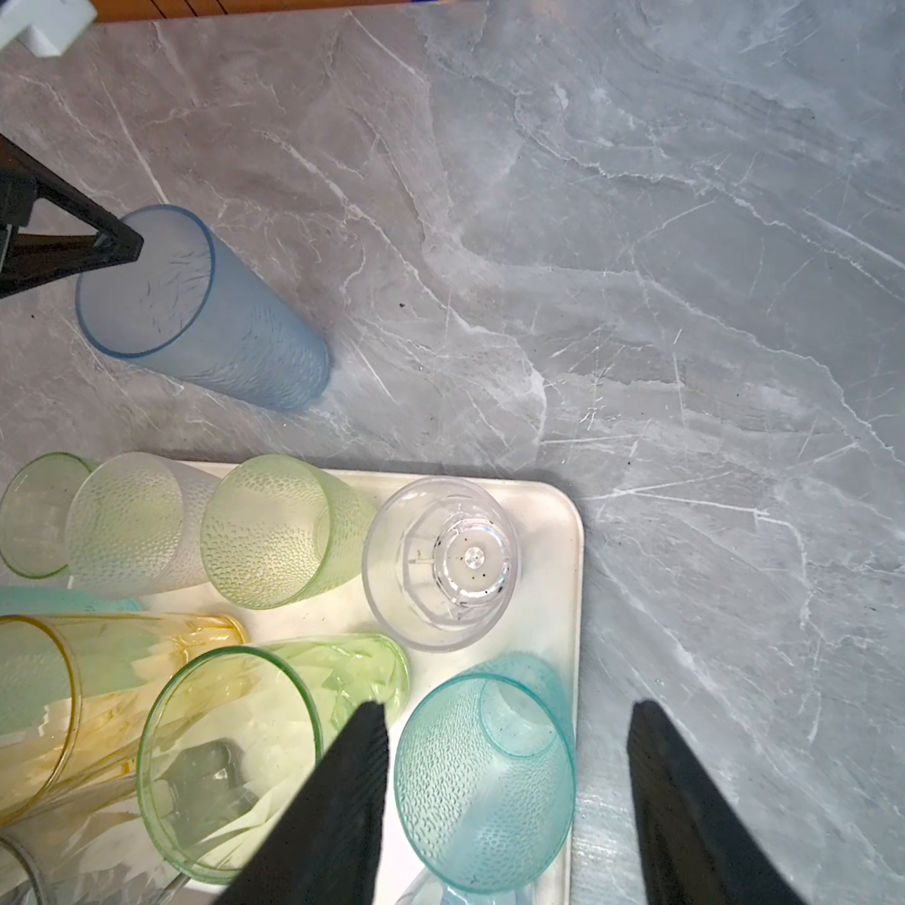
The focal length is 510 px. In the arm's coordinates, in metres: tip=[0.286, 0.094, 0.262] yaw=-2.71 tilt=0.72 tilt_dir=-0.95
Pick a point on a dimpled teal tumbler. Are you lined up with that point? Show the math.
Dimpled teal tumbler: at (485, 749)
Where the gripper would land, going straight down: (572, 615)
Gap right in the image: about -0.034 m
Gap up in the image: about -0.045 m
Image right, in the arm's axes = (cos(yaw), sin(yaw)) = (cos(-2.71), sin(-2.71)) = (-0.908, -0.418)
Image up, in the arm's axes = (-sin(yaw), cos(yaw)) = (0.418, -0.908)
Move = gap right * image right + gap up * image up = -0.034 * (-0.908, -0.418) + (-0.045) * (0.418, -0.908) = (0.012, 0.055) m
Goal = tip + move = (0.286, 0.094) + (0.012, 0.055) = (0.298, 0.149) m
Distance to move = sqrt(0.012^2 + 0.055^2) = 0.056 m
Lined up (within 0.02 m)? 0.056 >= 0.02, so no
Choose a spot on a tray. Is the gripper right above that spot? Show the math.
Tray: at (535, 627)
Where the gripper would land, going straight down: (572, 615)
Gap right in the image: about -0.023 m
Gap up in the image: about -0.008 m
Image right, in the arm's axes = (cos(yaw), sin(yaw)) = (cos(-2.71), sin(-2.71)) = (-0.908, -0.418)
Image up, in the arm's axes = (-sin(yaw), cos(yaw)) = (0.418, -0.908)
Move = gap right * image right + gap up * image up = -0.023 * (-0.908, -0.418) + (-0.008) * (0.418, -0.908) = (0.018, 0.017) m
Goal = tip + move = (0.286, 0.094) + (0.018, 0.017) = (0.304, 0.111) m
Distance to move = sqrt(0.018^2 + 0.017^2) = 0.025 m
Lined up (within 0.02 m)? 0.025 >= 0.02, so no
